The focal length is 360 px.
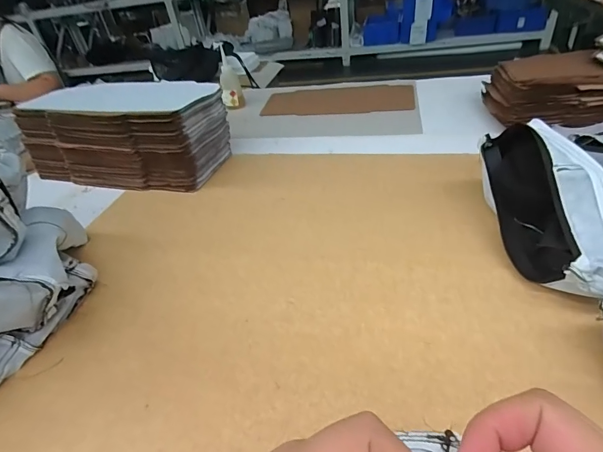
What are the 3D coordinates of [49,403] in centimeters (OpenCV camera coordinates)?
(-28.1, 19.9, 40.7)

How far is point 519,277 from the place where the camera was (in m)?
0.470

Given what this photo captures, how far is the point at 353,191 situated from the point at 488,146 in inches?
9.25

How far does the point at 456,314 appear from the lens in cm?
44.1

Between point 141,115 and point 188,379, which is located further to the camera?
point 141,115

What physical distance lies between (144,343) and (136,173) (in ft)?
1.394

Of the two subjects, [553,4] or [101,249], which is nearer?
[101,249]

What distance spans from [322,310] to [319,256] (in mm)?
102

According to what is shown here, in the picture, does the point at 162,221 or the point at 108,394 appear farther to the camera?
the point at 162,221

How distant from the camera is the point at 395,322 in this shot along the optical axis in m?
0.444

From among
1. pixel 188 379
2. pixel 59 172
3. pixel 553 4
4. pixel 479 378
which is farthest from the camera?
pixel 553 4

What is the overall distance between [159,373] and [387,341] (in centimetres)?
26.9

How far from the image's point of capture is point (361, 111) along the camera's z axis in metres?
1.028

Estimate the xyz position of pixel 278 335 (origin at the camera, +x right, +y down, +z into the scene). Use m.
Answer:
(-0.028, 0.134, 0.448)

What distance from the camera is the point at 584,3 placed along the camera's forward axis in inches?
42.46

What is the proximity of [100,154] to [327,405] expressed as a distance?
26.72 inches

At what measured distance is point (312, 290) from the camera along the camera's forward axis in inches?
19.73

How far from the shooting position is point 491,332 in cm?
41.6

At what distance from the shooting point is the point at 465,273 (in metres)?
0.488

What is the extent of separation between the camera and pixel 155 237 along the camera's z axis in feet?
2.078

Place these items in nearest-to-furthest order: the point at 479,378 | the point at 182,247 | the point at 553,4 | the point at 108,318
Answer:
the point at 479,378
the point at 108,318
the point at 182,247
the point at 553,4

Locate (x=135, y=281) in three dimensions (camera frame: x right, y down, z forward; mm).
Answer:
(-251, 84, 551)

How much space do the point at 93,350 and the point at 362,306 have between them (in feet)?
1.130
